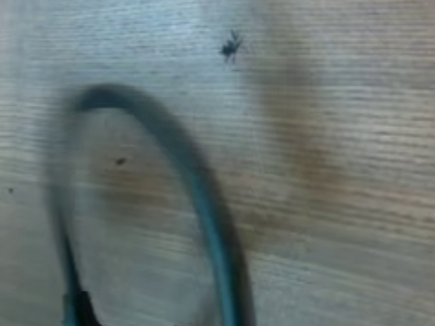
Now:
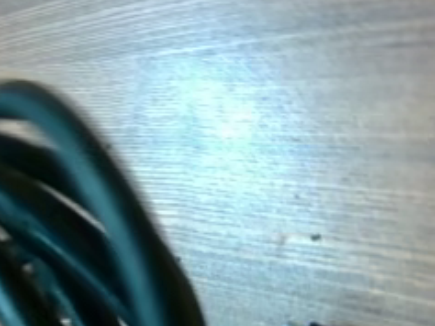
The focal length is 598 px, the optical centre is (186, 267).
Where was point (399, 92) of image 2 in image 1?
[187, 16]
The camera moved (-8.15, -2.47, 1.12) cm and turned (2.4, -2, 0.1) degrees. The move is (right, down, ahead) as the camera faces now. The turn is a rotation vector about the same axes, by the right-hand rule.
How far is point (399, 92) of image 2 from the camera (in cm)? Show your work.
In image 1: (187, 16)
Lens distortion: small
Without the rotation = (187, 16) rotated by (-2.4, 2, -0.1) degrees = (207, 45)
Parallax in x = 207 - 399 = -192 px
Pixels from centre = 207 - 186 = 21 px
Depth = (focal length * move right - pixels from centre * move ahead) / parallax = (598 * (-8.15) - 21 * 1.12) / (-192) = (-4873.7 - 23.52) / (-192) = -4897.22 / (-192) = 25.5 cm
